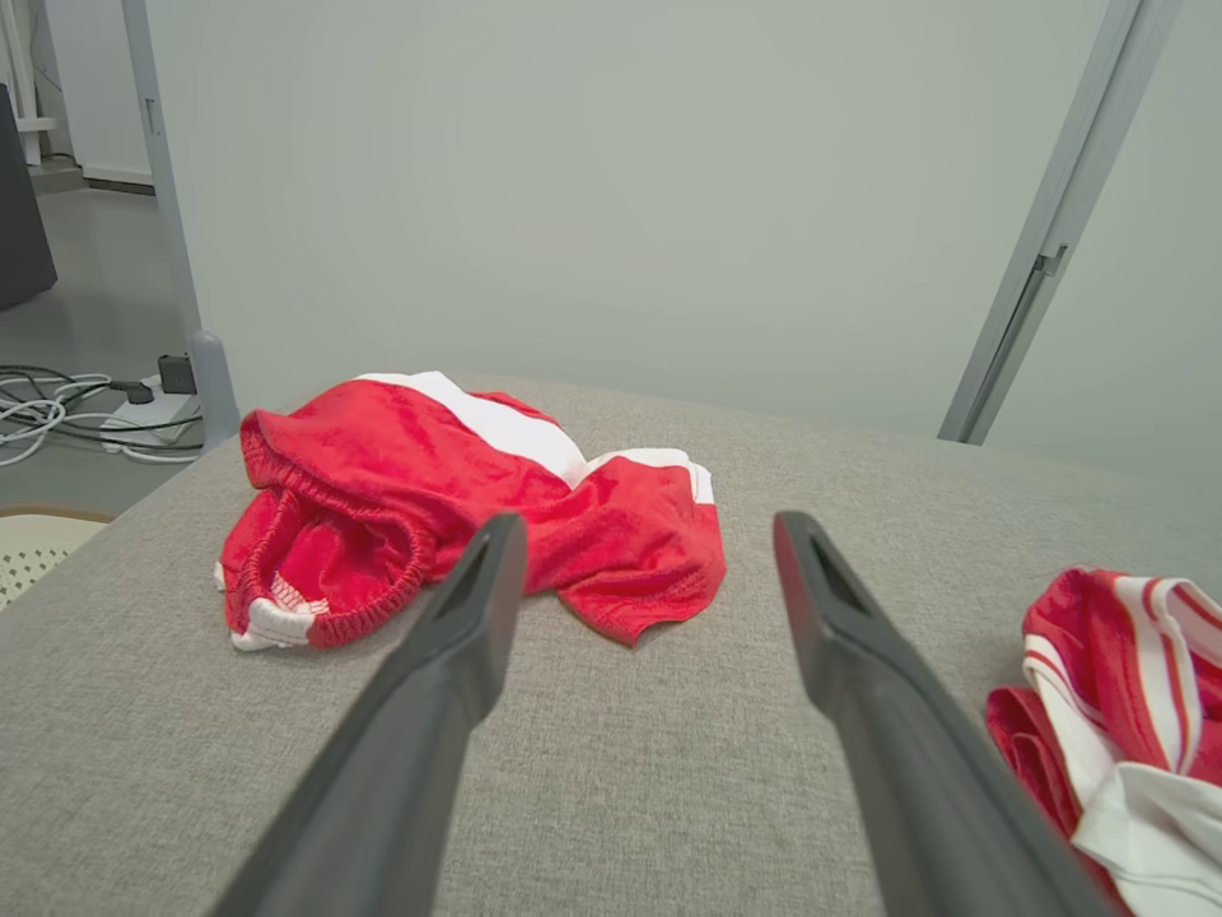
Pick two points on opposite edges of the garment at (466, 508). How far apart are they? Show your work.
Actual size: about 21.6 cm
Edge pixels: (246, 511), (715, 506)
Size in pixels = sqrt((715 - 246)^2 + (511 - 506)^2) = 469 px
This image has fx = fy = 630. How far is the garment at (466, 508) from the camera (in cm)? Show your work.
Distance from the camera = focal length * actual size / size in pixels = 630 * 21.6 / 469 = 29.0 cm
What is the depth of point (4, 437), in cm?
97.0
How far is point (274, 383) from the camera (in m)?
0.844
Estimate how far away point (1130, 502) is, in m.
0.440
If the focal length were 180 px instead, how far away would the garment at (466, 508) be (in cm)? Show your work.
Distance from the camera = focal length * actual size / size in pixels = 180 * 21.6 / 469 = 8.3 cm
